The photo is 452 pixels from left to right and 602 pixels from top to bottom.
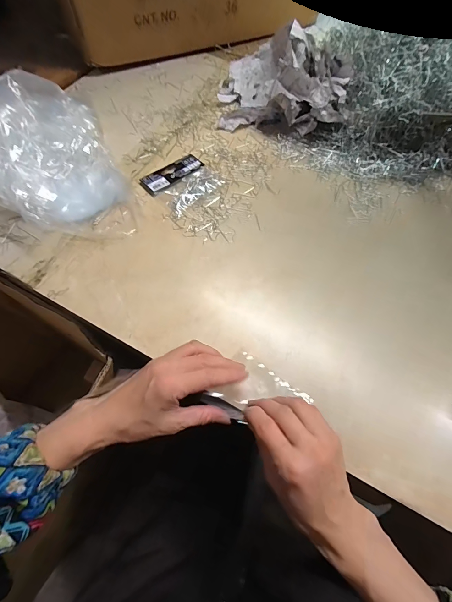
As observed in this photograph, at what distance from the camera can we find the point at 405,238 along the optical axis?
44.3 cm

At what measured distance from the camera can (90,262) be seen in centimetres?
40.8

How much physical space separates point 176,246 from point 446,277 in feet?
1.205

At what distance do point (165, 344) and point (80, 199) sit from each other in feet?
0.890

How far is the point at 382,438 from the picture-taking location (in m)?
0.324

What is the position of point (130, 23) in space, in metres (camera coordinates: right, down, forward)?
(-0.167, -0.485, 0.538)

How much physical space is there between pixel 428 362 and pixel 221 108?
53.0cm

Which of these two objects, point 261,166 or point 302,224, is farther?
point 261,166

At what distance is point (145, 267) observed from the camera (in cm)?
40.6

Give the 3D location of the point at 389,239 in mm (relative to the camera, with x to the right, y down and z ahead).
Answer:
(235, -88, 441)

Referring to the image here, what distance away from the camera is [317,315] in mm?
384

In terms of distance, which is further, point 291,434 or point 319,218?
point 319,218

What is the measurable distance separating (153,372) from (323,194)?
1.202ft

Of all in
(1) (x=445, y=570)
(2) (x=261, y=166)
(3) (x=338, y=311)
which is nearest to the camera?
(3) (x=338, y=311)

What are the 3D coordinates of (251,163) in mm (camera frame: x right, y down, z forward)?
(42, -222, 497)

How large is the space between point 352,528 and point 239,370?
0.162 metres

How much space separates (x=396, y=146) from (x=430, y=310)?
264mm

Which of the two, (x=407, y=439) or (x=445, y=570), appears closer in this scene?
(x=407, y=439)

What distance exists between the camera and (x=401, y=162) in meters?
0.481

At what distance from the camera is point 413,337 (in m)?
0.378

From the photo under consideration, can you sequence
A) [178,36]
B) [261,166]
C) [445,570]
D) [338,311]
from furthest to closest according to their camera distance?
[445,570] → [178,36] → [261,166] → [338,311]

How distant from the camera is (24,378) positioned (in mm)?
702

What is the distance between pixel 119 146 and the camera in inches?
20.00
